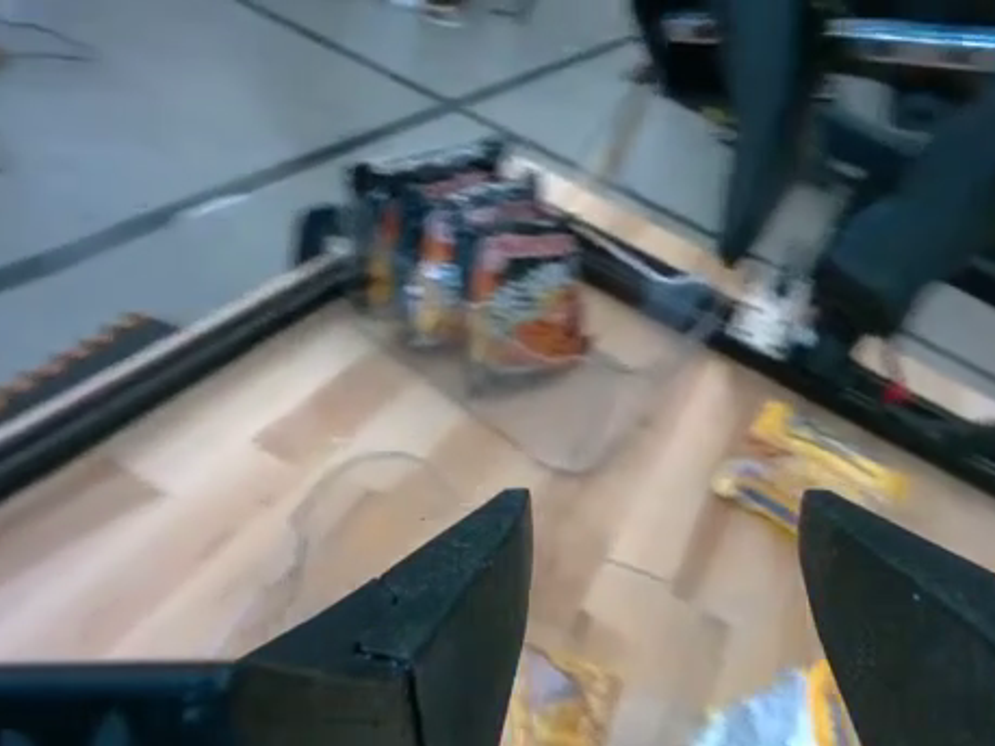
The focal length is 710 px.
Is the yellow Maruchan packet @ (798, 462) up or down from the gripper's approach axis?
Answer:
down
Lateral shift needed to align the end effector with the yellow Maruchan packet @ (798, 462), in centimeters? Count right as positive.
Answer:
13.1
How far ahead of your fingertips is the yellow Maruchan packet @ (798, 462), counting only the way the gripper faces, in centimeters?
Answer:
37.2
